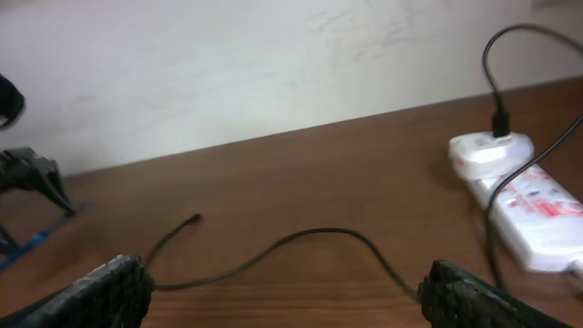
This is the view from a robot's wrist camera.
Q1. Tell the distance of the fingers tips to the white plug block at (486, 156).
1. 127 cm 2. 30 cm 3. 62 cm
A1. 2. 30 cm

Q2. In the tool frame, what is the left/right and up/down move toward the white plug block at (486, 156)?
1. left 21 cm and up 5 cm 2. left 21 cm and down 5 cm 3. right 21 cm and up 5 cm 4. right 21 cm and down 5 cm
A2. 4. right 21 cm and down 5 cm

